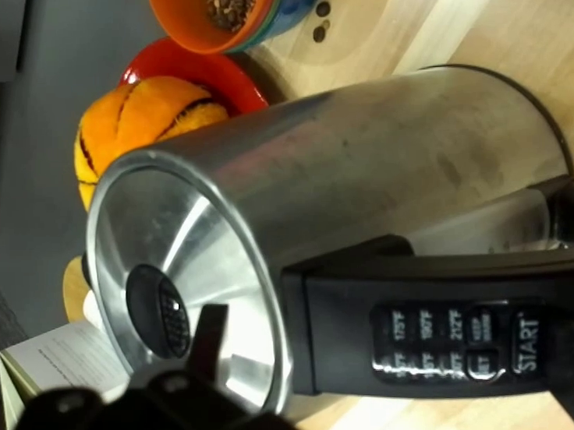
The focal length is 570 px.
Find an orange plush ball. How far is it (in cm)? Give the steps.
Location: (153, 109)
Opposite edges: (75, 165), (197, 85)
Apparent size = sqrt((197 - 75)**2 + (165 - 85)**2) = 146 px
True size ~ 11.7 cm
Distance from the camera = focal length * true size / apparent size = 570 * 11.7 / 146 = 45.7 cm
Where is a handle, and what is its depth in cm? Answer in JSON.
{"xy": [412, 326], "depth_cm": 16.7}
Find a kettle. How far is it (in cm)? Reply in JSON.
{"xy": [374, 213], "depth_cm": 20.4}
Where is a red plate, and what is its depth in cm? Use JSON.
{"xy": [208, 70], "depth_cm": 45.0}
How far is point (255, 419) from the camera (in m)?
0.099
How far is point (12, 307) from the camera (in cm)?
398.4
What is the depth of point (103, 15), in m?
2.407
